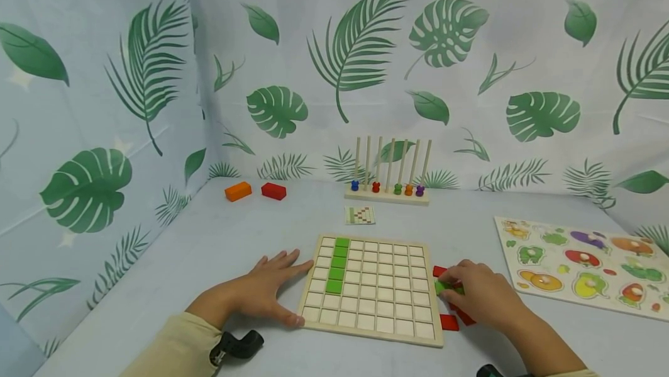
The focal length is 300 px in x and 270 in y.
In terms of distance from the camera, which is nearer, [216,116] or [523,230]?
[523,230]

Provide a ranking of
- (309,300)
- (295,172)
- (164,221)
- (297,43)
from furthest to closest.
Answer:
1. (295,172)
2. (164,221)
3. (297,43)
4. (309,300)

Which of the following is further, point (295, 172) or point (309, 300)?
point (295, 172)

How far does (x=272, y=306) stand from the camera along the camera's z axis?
45.9cm

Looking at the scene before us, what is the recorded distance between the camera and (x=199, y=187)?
81.5 centimetres

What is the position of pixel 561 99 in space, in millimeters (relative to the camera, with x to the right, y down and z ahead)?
(458, -199, 611)

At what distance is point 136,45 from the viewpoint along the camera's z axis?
46.4 centimetres

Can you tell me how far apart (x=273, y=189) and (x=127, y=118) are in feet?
1.21

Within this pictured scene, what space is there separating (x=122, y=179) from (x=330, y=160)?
46.1 cm

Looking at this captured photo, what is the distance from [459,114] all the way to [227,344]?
0.64 metres

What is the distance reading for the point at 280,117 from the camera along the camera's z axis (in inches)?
28.26

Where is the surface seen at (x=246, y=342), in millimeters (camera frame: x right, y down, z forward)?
(-122, 236, 432)

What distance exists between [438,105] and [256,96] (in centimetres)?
41.0

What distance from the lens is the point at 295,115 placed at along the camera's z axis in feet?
2.35

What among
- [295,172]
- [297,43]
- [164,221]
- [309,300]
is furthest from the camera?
[295,172]

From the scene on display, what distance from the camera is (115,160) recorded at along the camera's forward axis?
46.1cm

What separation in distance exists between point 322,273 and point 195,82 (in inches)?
19.38

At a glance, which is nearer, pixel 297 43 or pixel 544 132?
pixel 297 43

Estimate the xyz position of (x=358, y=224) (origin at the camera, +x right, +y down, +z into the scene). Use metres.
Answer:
(0.053, 0.088, 0.687)

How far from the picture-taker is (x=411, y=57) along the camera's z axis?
0.60 m

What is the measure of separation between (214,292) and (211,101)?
0.50 meters

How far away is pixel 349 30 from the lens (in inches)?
23.21

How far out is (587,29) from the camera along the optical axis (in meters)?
0.53
